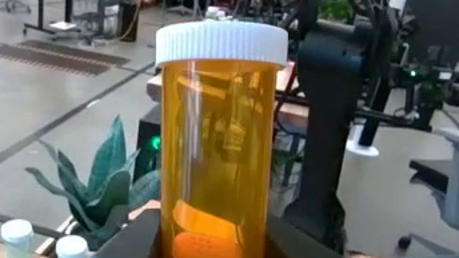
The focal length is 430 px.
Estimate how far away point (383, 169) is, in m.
3.284
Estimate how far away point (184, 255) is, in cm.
8.7
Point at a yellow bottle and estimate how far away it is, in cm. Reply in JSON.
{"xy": [219, 58], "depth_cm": 8.2}
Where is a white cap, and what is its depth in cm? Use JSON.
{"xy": [240, 40], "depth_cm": 8.1}
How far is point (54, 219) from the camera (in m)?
2.227
